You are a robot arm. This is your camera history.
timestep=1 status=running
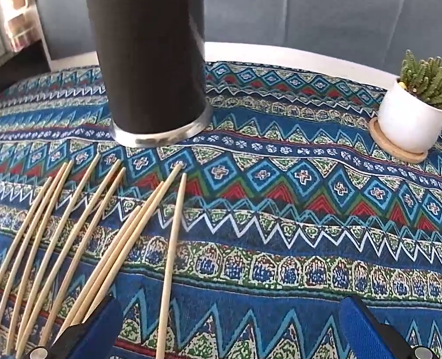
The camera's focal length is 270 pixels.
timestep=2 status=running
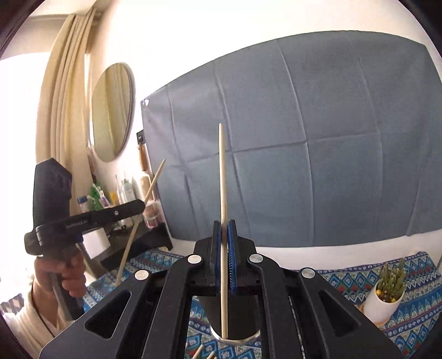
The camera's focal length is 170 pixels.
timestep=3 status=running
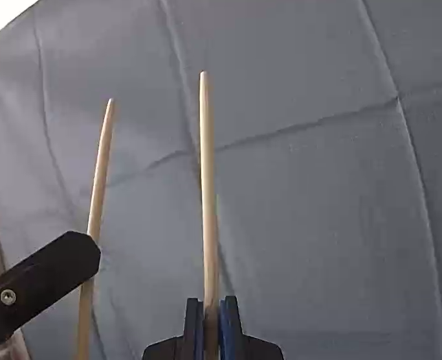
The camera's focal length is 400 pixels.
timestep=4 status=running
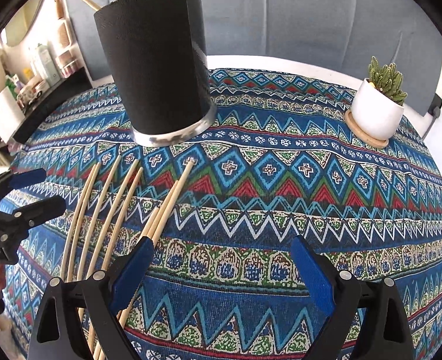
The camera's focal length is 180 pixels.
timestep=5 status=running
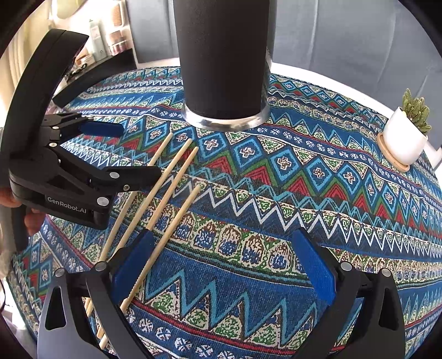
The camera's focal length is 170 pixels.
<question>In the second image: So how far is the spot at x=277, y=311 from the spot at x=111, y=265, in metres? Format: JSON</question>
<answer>{"result_m": 0.642}</answer>
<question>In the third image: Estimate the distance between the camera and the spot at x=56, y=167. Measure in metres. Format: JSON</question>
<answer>{"result_m": 0.491}</answer>
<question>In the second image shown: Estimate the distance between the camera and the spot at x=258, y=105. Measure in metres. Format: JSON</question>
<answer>{"result_m": 0.410}</answer>
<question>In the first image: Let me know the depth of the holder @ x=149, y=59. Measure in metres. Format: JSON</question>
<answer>{"result_m": 0.208}</answer>
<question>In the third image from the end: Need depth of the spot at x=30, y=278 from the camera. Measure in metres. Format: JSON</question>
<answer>{"result_m": 0.120}</answer>
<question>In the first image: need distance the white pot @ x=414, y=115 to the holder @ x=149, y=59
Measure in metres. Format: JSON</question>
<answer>{"result_m": 0.259}</answer>
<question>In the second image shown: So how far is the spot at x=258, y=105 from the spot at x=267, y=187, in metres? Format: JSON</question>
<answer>{"result_m": 0.226}</answer>
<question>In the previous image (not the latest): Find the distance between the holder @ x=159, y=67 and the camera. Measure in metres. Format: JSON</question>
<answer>{"result_m": 0.128}</answer>
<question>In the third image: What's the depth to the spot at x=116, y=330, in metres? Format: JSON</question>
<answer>{"result_m": 0.460}</answer>
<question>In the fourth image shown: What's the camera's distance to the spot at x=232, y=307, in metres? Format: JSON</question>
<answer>{"result_m": 0.097}</answer>
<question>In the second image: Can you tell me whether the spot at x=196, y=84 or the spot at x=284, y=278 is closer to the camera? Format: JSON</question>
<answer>{"result": "spot at x=284, y=278"}</answer>
